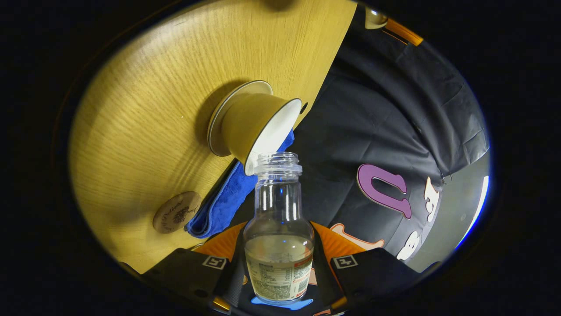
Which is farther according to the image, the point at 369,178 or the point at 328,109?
the point at 328,109

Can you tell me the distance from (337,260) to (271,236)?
0.050m

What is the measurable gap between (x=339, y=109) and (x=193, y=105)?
0.735 metres

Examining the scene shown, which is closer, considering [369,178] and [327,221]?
[327,221]

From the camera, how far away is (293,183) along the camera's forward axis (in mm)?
98

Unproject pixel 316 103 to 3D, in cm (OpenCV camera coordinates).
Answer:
(19.3, -36.1, 68.1)

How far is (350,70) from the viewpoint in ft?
1.714

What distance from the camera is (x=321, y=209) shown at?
46.0 cm

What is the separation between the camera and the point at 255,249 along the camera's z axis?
0.271ft

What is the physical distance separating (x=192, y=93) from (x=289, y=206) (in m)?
0.111

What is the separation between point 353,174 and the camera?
525mm

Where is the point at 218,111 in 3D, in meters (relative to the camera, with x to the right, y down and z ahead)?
(-0.041, -0.037, 0.080)

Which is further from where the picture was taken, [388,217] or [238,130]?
[388,217]

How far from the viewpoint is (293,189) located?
0.098m

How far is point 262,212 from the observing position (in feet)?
0.318

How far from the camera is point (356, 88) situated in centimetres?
59.7

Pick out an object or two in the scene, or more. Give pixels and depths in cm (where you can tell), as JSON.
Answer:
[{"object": "folded blue cloth", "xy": [221, 199]}, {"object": "bottle", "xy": [278, 228], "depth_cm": 8.9}, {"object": "wooden table", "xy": [145, 87]}, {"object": "round wooden coaster", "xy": [176, 212]}, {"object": "teacup", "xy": [254, 127], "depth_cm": 7.8}, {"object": "saucer", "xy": [215, 127], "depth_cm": 8.7}]

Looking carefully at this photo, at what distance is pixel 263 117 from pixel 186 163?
0.280 ft
